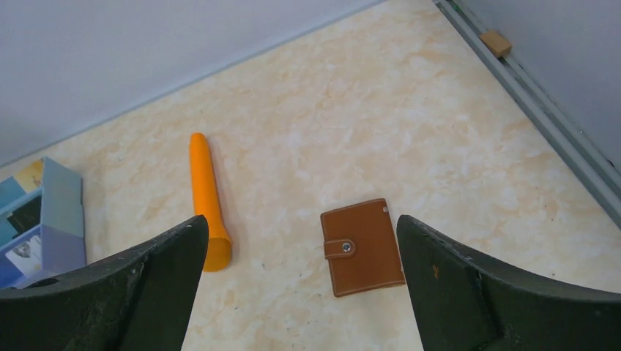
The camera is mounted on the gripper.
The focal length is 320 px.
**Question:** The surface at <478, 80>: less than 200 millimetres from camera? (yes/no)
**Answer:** no

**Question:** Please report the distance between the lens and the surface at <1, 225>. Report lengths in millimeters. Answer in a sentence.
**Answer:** From where the picture was taken, the surface at <1, 225> is about 512 millimetres away.

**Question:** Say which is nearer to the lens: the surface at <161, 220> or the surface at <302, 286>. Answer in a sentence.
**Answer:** Comparing how far the surface at <161, 220> and the surface at <302, 286> are from the camera, the nearer is the surface at <302, 286>.

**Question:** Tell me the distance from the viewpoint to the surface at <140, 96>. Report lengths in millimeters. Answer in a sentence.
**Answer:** The z-distance from the camera to the surface at <140, 96> is 648 millimetres.

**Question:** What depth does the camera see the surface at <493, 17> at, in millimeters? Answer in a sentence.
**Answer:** The depth of the surface at <493, 17> is 475 millimetres.

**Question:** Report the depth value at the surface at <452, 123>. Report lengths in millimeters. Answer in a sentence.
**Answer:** In camera coordinates, the surface at <452, 123> has a depth of 423 millimetres.

